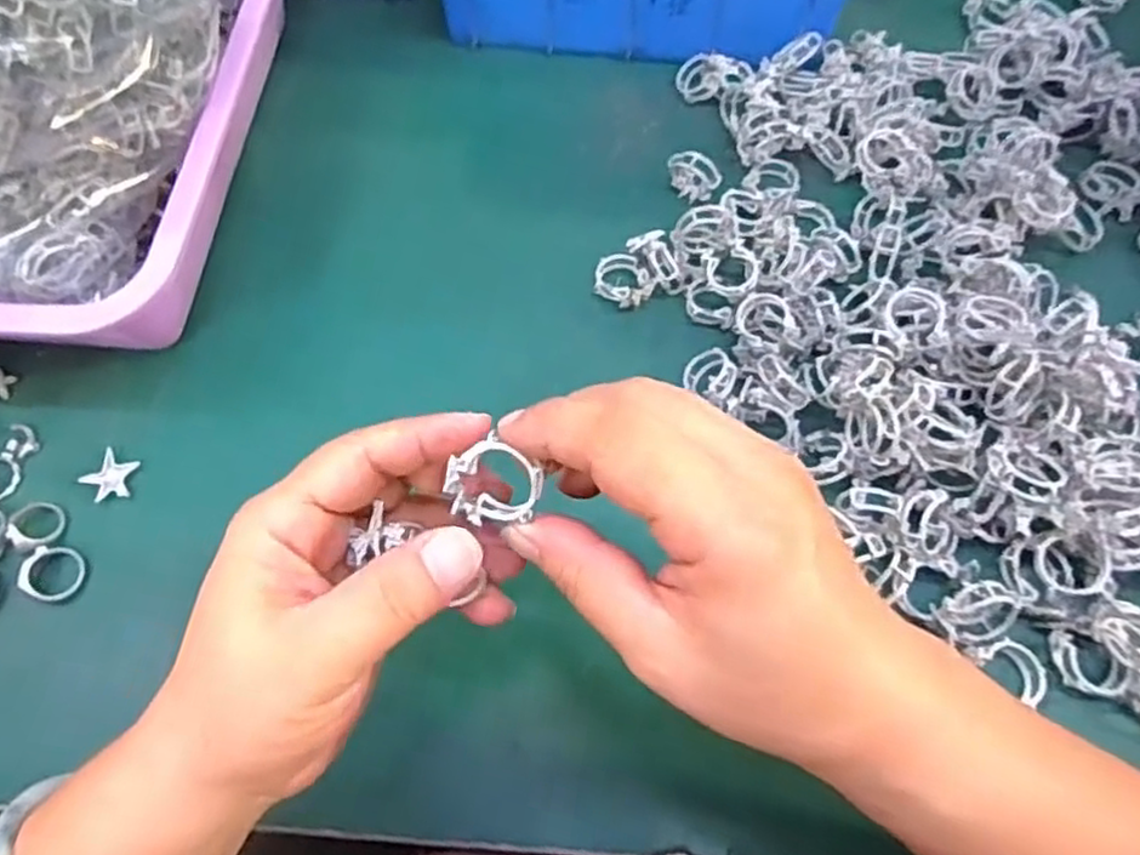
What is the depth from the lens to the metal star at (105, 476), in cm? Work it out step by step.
Opposite edges: (137, 460), (95, 503)
Actual size across the view ≈ 2.8 cm
Apparent size = √((137 − 95)² + (503 − 460)²) = 60 px
Focal length ≈ 820 px
Depth = focal length × actual size ÷ apparent size = 820 × 2.8 ÷ 60 = 38.3 cm
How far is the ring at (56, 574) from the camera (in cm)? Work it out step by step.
Opposite edges: (16, 576), (88, 575)
Actual size across the view ≈ 3.1 cm
Apparent size = √((88 − 16)² + (576 − 575)²) = 72 px
Depth = focal length × actual size ÷ apparent size = 820 × 3.1 ÷ 72 = 35.3 cm
